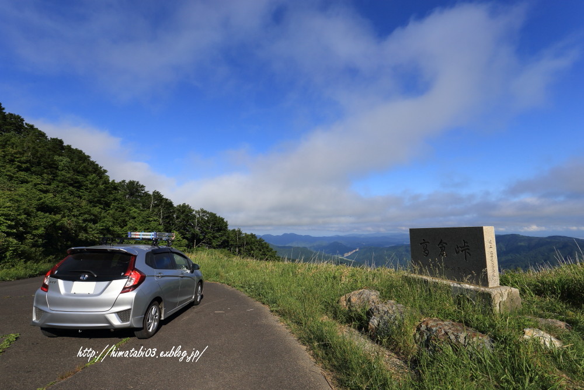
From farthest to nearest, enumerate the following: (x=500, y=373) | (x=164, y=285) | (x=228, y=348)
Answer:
1. (x=164, y=285)
2. (x=228, y=348)
3. (x=500, y=373)

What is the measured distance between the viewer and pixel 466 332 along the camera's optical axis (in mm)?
3701

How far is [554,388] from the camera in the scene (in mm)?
2705

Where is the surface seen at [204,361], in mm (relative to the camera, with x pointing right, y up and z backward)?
(-1278, -2411, -3939)

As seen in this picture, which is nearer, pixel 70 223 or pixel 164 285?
pixel 164 285

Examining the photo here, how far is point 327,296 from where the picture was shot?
23.3 feet

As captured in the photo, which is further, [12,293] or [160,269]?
[12,293]

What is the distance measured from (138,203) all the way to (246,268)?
51.1m

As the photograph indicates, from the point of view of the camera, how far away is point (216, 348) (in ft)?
14.4

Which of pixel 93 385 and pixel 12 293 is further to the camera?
pixel 12 293

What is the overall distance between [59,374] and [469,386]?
482 centimetres

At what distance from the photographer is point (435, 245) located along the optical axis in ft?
25.3

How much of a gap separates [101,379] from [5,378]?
1.13m

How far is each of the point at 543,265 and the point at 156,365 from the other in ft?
35.6

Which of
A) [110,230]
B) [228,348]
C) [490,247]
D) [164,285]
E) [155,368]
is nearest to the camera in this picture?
[155,368]

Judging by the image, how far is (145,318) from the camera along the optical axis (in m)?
4.67

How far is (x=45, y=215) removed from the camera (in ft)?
54.6

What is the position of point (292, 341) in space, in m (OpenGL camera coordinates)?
(0.01, -2.54, -4.70)

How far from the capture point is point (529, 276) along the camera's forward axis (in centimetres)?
757

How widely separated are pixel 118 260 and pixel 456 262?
7.72 metres

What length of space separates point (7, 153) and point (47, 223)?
68.6 feet

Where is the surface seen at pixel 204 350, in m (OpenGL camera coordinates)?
(-1.40, -2.47, -4.31)

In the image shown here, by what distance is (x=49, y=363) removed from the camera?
3734 mm
